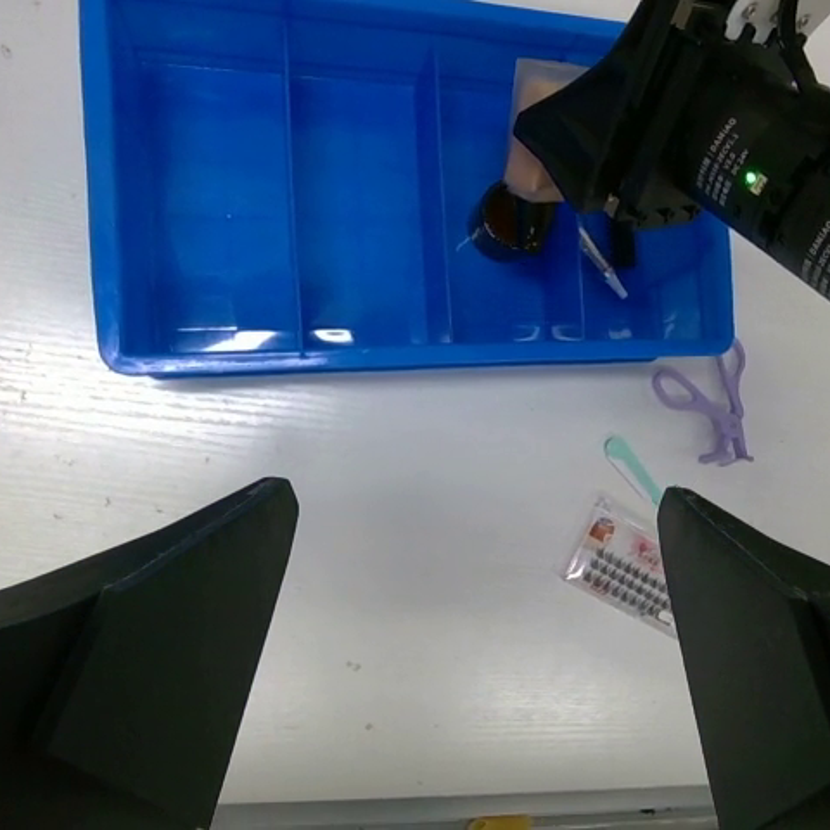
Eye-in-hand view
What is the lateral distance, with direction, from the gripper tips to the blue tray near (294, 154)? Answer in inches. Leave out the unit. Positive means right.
-4.8
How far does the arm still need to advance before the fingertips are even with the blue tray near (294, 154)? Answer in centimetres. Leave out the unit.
30.8
